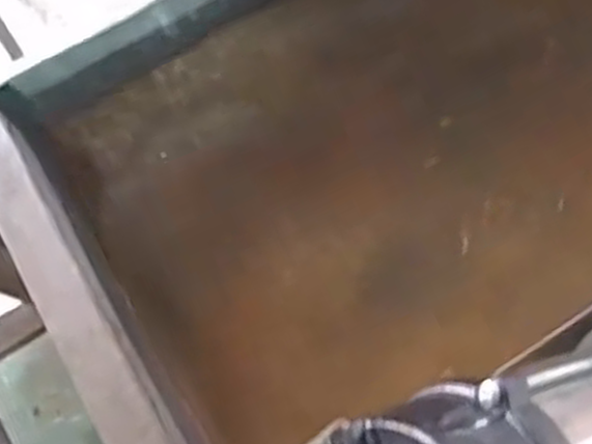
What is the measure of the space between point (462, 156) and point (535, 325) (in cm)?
18.8

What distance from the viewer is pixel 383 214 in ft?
2.716

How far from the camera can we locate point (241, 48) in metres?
0.806

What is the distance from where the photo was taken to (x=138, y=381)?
25.69 inches

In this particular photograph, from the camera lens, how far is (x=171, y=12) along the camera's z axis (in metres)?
0.752

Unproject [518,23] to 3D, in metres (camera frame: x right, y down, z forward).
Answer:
(0.232, -0.206, 0.806)

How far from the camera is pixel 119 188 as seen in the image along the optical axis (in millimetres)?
802

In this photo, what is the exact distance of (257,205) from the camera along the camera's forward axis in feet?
2.718

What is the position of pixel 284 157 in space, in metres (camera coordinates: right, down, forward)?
(-0.006, -0.066, 0.827)

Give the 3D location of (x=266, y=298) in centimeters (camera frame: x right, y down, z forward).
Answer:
(-2.3, 7.4, 82.3)

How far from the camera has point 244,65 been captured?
81.1 centimetres

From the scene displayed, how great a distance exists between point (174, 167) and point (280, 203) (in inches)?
4.22

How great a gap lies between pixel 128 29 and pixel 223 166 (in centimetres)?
15.7

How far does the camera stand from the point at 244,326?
81.6cm

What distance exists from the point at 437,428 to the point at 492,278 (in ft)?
1.564

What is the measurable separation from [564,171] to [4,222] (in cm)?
52.5

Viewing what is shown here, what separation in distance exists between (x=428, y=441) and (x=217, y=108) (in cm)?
52.7

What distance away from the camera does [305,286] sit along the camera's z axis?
827mm
